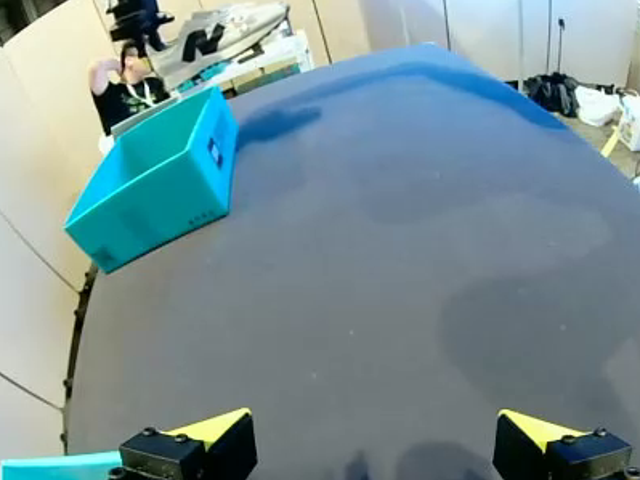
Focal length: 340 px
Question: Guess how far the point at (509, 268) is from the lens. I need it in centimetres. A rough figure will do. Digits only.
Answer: 34

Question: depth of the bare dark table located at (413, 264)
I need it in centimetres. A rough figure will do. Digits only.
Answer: 38

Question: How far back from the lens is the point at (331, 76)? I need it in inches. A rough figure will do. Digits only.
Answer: 37

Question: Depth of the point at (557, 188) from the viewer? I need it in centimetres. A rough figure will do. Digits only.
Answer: 40

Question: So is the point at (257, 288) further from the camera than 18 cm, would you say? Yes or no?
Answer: yes

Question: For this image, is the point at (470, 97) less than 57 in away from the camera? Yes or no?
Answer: yes

